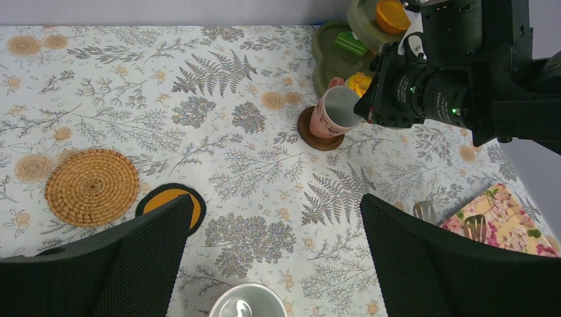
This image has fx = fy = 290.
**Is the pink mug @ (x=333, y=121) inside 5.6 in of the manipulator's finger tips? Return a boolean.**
False

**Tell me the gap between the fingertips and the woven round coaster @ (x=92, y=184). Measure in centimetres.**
33.4 cm

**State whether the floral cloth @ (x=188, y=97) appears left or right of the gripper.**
Left

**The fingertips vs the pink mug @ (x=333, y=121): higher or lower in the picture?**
Lower

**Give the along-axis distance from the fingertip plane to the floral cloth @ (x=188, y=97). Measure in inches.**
11.8 in

